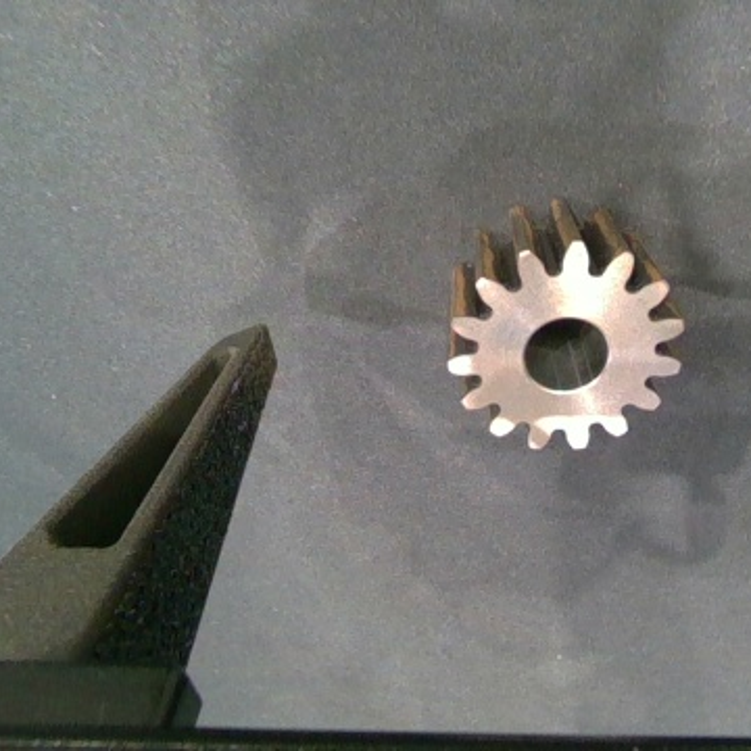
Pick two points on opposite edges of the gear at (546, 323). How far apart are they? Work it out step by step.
True size ≈ 4.0 cm
Endpoints: (451, 319), (680, 331)
Apparent size = √((680 − 451)² + (331 − 319)²) = 229 px
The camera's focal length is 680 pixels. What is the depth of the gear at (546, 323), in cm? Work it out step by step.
Distance = focal length × true size ÷ apparent size = 680 × 4.0 ÷ 229 = 11.9 cm
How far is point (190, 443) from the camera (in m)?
0.09
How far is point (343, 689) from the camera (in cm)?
21.0
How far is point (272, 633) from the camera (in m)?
0.20
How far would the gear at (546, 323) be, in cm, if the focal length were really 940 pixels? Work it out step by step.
Distance = focal length × true size ÷ apparent size = 940 × 4.0 ÷ 229 = 16.4 cm
